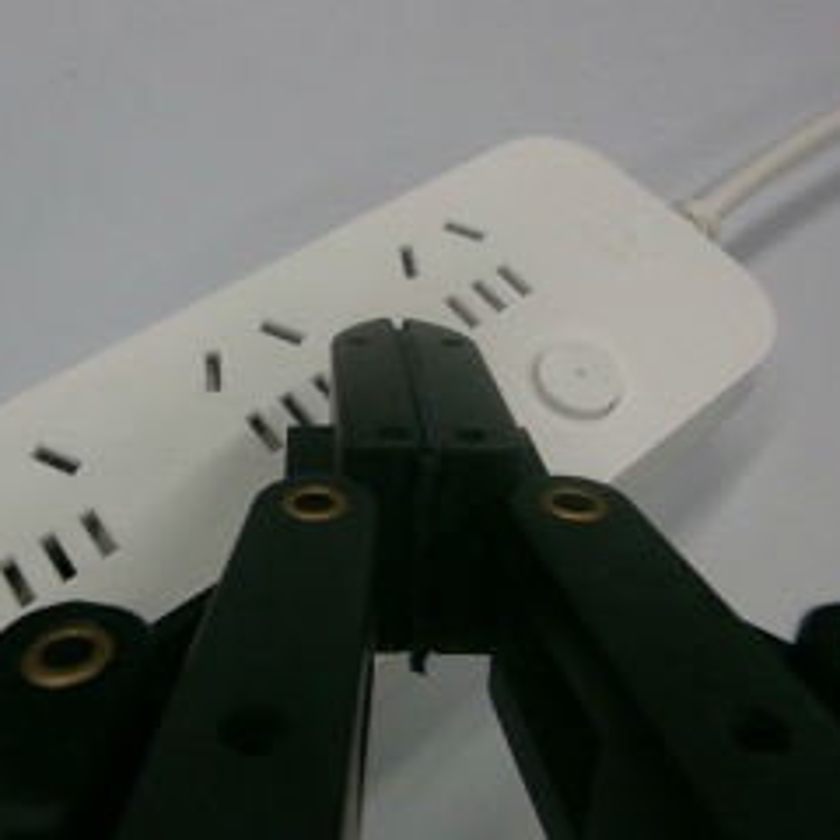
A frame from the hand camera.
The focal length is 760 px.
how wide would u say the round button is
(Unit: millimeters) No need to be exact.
around 15 mm
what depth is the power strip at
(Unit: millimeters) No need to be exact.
around 115 mm
